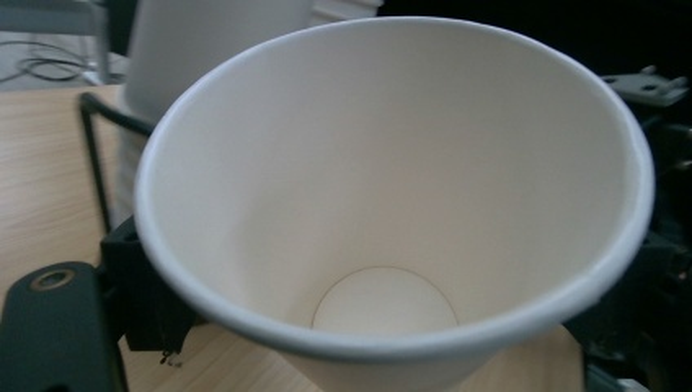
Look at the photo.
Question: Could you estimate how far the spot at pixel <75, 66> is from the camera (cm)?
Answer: 182.6 cm.

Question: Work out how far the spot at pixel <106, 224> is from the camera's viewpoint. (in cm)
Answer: 21.3 cm.

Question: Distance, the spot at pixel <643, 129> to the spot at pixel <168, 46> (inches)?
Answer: 9.5 in.

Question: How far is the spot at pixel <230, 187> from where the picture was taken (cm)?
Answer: 8.7 cm.

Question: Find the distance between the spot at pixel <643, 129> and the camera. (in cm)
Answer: 19.1 cm.

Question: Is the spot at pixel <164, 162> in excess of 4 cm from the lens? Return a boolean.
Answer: True

